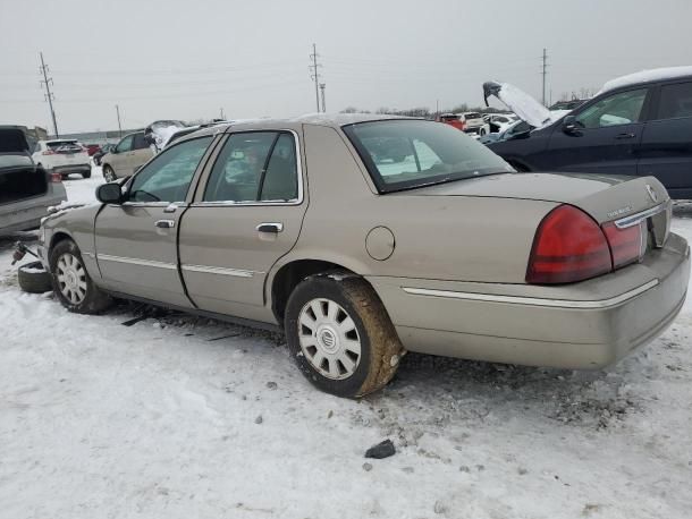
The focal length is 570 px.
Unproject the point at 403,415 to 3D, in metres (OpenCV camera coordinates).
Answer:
(0.28, 0.77, 2.81)

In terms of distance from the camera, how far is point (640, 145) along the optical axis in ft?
21.2

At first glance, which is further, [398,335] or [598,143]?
[598,143]

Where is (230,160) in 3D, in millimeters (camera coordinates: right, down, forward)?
(-720, -620, 3549)

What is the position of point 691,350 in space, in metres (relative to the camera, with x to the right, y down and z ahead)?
(2.03, 0.54, 3.33)

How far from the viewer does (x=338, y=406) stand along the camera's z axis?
116 inches

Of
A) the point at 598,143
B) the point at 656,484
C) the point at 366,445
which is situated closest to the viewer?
the point at 656,484

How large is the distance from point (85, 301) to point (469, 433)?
3.43 m

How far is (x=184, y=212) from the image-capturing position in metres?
3.63

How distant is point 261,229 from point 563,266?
161cm

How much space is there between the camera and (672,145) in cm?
629

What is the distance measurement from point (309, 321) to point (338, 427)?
1.94 feet

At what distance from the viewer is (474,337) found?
247 centimetres

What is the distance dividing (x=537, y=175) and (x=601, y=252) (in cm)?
75

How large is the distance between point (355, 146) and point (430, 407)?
1.40 m

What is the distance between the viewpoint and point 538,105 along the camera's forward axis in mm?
8421

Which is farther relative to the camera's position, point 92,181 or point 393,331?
point 92,181

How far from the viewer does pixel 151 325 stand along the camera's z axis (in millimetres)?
4388

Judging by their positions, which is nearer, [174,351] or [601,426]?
[601,426]

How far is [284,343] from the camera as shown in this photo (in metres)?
3.84

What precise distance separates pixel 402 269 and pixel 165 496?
138 centimetres

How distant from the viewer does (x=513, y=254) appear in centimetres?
232

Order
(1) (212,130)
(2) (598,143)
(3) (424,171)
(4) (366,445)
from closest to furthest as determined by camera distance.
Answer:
(4) (366,445) < (3) (424,171) < (1) (212,130) < (2) (598,143)
